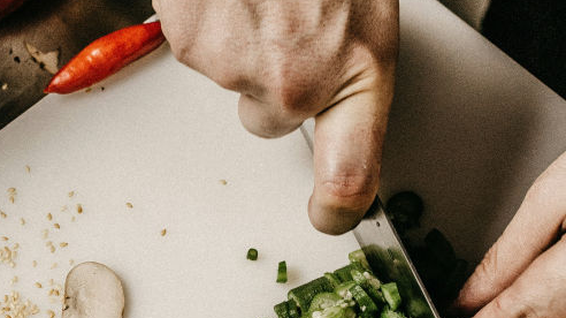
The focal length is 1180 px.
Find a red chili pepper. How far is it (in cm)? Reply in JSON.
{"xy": [107, 57], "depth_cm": 53.9}
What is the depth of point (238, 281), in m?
0.523
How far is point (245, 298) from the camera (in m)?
0.520
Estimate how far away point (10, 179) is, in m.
0.536
